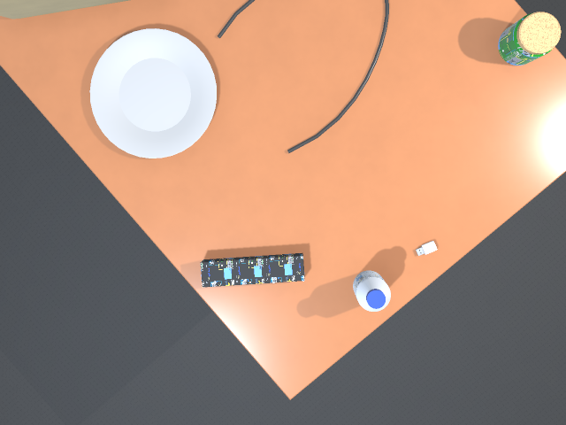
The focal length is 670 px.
Give me the depth of the surface at (565, 400). I need it in cm. Leave out the unit.
198.6
Give me the depth of the plate seen at (153, 93). I need it in cm. Leave out the unit.
119.4
Give me the depth of the box seen at (252, 270). I need it in cm. Leave out the unit.
117.1
Give me the depth of the bottle seen at (371, 290). I need it in cm. Leave out the unit.
108.1
